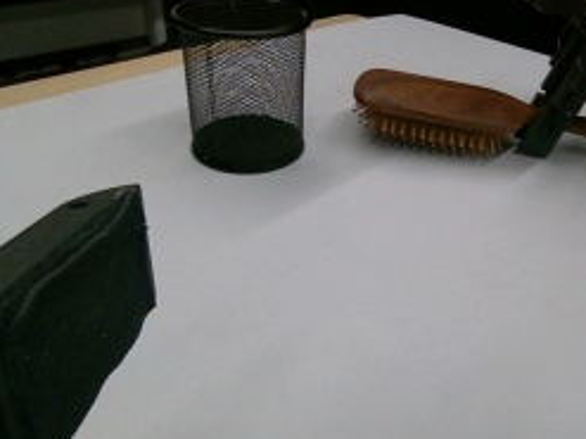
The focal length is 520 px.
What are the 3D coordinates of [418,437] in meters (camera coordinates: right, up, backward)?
(0.051, -0.088, -0.205)

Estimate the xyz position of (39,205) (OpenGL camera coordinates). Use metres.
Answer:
(-0.153, 0.009, -0.338)

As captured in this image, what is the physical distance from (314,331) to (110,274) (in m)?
0.18

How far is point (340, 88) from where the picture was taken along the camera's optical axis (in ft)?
1.62

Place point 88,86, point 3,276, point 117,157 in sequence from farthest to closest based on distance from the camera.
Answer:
point 88,86, point 117,157, point 3,276

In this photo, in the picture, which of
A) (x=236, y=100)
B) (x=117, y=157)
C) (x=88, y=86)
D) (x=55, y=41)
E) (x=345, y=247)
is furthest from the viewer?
(x=55, y=41)

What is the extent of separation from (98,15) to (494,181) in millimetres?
1740

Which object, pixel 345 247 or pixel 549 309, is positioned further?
pixel 345 247

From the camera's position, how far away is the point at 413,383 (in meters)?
0.23

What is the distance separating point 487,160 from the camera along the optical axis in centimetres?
38.7

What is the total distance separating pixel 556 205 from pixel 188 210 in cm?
24.7

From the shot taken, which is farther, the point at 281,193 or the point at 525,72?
the point at 525,72

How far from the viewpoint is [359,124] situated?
1.416 ft

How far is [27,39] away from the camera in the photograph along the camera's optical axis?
1.68 m

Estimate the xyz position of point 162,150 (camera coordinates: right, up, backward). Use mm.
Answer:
(-94, 51, -393)

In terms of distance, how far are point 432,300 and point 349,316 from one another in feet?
0.15

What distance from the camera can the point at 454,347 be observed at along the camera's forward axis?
9.46 inches

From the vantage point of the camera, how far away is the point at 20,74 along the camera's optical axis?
80.95 inches

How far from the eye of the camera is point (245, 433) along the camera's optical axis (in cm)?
21.0

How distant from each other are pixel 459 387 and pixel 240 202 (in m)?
0.18

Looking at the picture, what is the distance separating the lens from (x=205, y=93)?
339 millimetres

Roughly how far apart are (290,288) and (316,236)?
0.05 meters

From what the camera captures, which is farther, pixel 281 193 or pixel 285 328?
pixel 281 193
